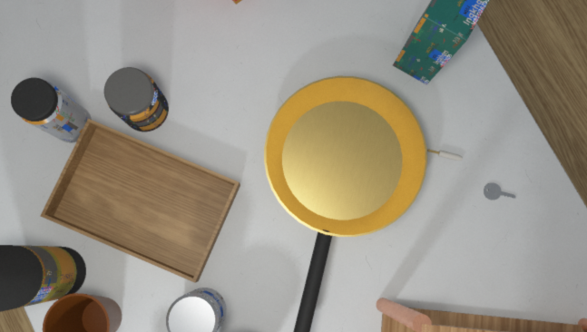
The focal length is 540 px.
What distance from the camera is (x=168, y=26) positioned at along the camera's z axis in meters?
0.857

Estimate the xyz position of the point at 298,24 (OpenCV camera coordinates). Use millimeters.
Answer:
(7, -227, 865)

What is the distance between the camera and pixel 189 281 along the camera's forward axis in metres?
0.795

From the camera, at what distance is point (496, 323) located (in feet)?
2.594

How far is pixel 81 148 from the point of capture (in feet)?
2.622

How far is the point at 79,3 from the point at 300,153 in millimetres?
428

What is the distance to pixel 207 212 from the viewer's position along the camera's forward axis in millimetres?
809

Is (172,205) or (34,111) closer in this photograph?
(34,111)

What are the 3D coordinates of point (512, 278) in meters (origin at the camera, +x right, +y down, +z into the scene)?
(0.330, 0.169, 0.812)

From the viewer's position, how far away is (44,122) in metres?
0.701

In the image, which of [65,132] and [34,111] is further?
[65,132]

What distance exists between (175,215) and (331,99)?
0.298m

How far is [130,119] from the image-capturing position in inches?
29.31

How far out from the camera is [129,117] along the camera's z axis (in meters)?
0.742

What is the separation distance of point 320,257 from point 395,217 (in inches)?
4.85

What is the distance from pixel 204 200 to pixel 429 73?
390 millimetres
